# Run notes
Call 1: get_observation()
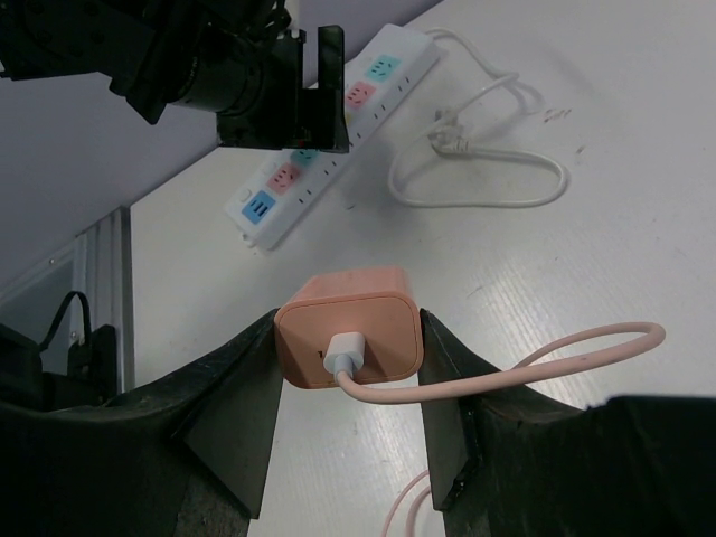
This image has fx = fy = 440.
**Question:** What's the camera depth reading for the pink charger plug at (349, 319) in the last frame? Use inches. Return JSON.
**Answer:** {"answer_in": 4.9}

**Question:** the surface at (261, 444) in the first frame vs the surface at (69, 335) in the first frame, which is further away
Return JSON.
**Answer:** {"answer": "surface at (69, 335) in the first frame"}

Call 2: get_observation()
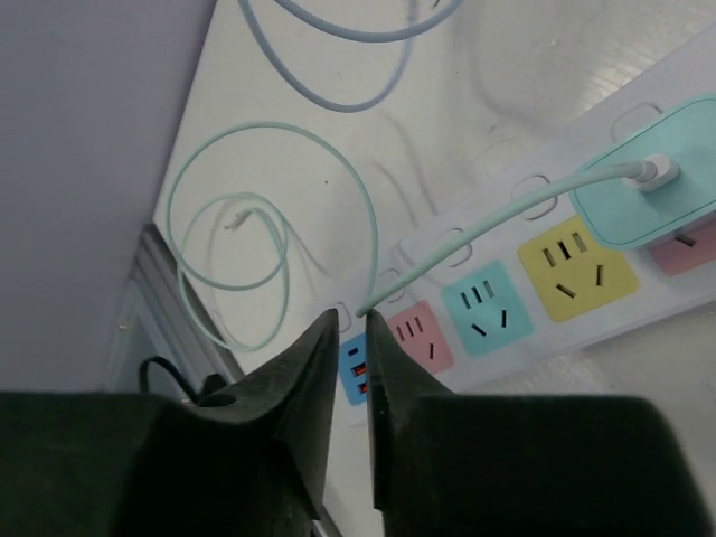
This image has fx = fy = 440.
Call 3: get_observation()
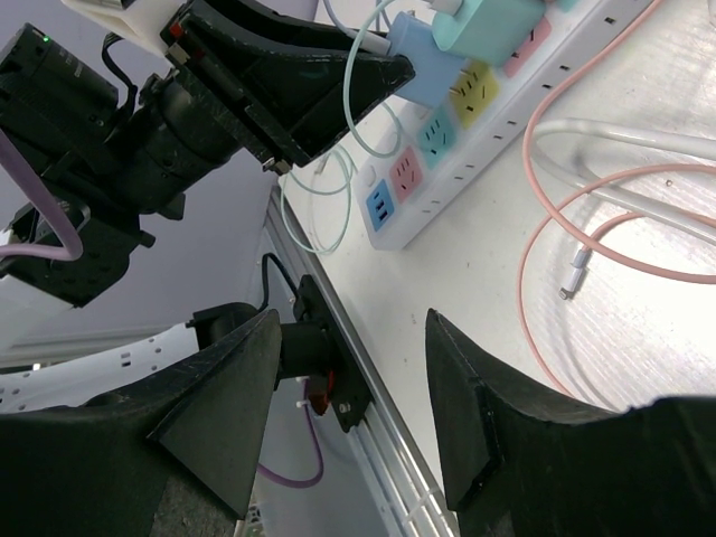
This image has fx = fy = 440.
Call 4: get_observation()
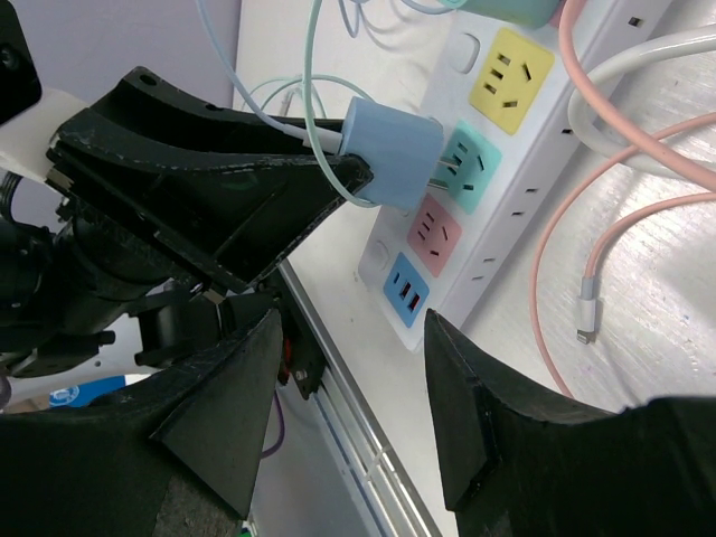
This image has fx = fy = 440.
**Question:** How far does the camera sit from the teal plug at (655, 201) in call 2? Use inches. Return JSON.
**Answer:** {"answer_in": 4.4}

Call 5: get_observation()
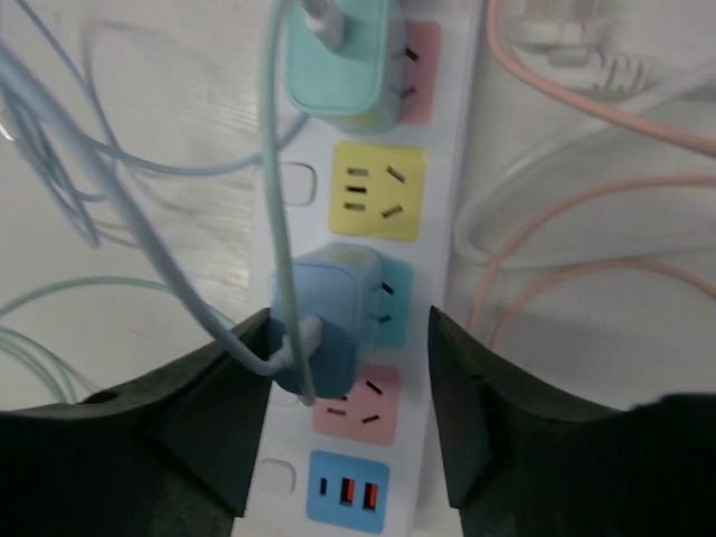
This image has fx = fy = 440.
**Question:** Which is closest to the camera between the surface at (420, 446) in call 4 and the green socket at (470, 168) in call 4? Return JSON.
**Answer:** {"answer": "green socket at (470, 168) in call 4"}

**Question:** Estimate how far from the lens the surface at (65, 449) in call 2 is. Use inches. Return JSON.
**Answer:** {"answer_in": 1.2}

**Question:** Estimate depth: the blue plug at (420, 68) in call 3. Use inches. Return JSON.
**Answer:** {"answer_in": 10.2}

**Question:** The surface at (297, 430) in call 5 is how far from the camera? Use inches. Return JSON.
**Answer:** {"answer_in": 7.7}

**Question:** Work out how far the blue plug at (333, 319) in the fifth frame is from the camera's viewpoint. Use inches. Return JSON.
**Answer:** {"answer_in": 5.2}

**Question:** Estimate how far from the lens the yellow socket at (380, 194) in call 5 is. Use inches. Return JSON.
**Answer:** {"answer_in": 6.8}

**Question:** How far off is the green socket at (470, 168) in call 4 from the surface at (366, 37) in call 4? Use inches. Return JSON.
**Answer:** {"answer_in": 6.9}

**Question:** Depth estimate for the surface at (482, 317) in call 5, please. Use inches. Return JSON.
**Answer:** {"answer_in": 7.5}

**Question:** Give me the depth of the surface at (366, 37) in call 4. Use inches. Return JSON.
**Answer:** {"answer_in": 12.7}

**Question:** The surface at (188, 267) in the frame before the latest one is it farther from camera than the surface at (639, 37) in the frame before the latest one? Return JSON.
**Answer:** {"answer": true}

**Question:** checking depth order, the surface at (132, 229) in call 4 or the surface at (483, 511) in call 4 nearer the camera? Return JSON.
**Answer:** {"answer": "surface at (483, 511) in call 4"}

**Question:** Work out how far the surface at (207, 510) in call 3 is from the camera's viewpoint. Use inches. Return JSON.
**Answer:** {"answer_in": 3.3}

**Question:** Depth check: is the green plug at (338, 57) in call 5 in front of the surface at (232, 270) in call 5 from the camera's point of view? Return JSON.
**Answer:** {"answer": true}

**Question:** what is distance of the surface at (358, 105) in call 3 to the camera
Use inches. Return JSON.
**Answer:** {"answer_in": 10.3}

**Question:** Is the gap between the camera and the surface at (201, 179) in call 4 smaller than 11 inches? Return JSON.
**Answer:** {"answer": true}

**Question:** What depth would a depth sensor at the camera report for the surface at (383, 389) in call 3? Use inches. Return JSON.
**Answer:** {"answer_in": 17.0}

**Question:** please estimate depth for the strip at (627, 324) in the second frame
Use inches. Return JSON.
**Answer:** {"answer_in": 6.1}

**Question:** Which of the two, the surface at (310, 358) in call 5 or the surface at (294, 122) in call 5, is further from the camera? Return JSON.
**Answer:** {"answer": "surface at (294, 122) in call 5"}

